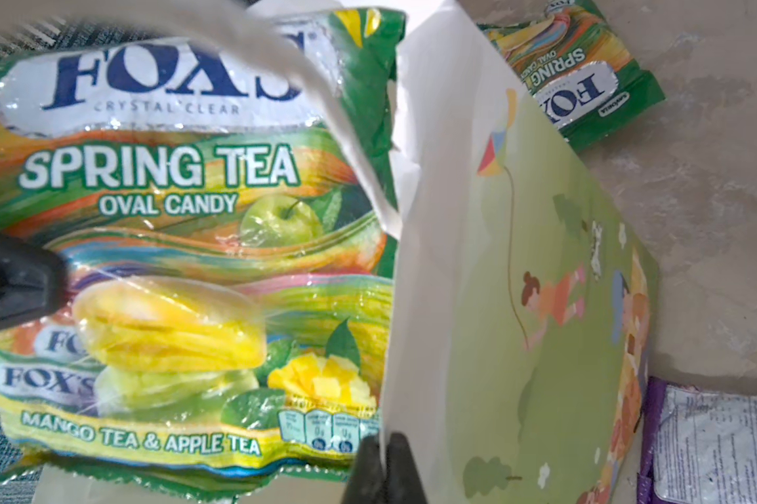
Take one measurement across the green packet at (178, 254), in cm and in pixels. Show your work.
Real size: about 12.9 cm
Endpoints: (133, 42), (230, 498)
Apparent size = sqrt((230 - 133)^2 + (498 - 42)^2) = 466 px
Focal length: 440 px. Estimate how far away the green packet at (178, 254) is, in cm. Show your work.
Distance = focal length * real size / apparent size = 440 * 12.9 / 466 = 12.2 cm
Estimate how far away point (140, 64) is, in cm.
12.2
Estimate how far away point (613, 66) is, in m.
0.34
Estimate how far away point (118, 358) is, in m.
0.13
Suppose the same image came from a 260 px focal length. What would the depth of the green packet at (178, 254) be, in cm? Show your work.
Distance = focal length * real size / apparent size = 260 * 12.9 / 466 = 7.2 cm
